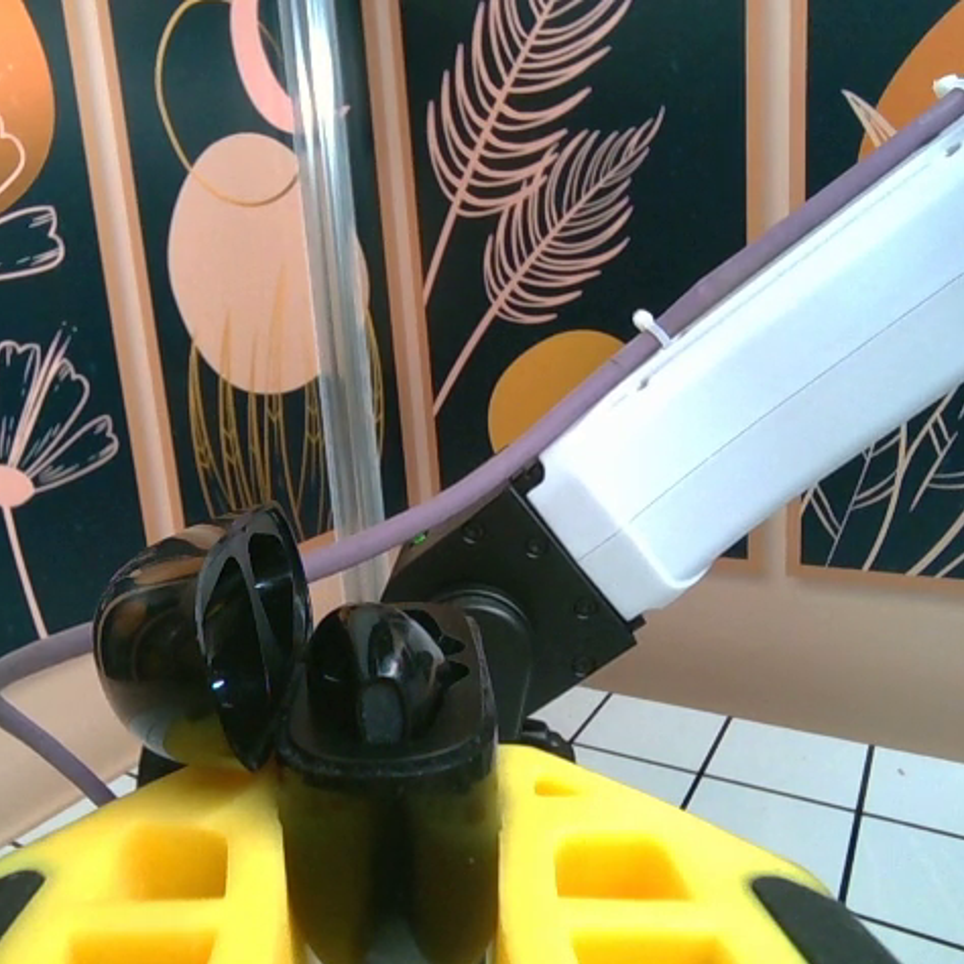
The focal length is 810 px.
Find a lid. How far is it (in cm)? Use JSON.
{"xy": [202, 621], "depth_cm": 7.3}
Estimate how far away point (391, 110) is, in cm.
79.2
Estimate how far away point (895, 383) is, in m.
0.207
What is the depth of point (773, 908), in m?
0.060
